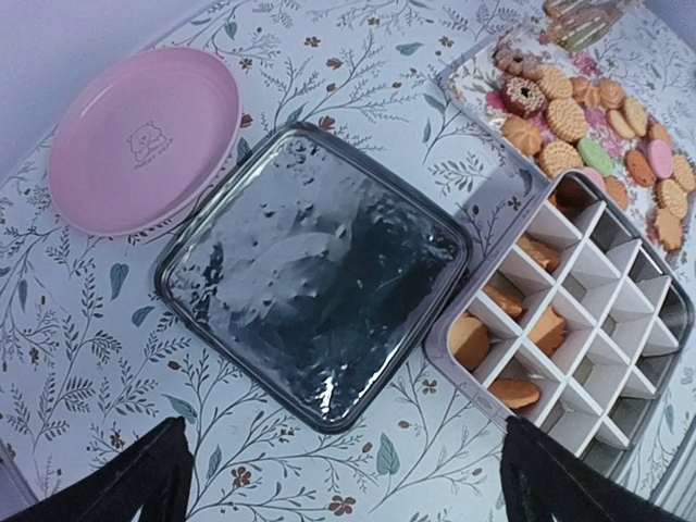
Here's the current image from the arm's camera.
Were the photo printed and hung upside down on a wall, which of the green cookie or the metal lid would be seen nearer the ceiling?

The metal lid.

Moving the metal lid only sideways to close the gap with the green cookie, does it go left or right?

Right.

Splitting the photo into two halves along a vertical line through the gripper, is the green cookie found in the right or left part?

Right.

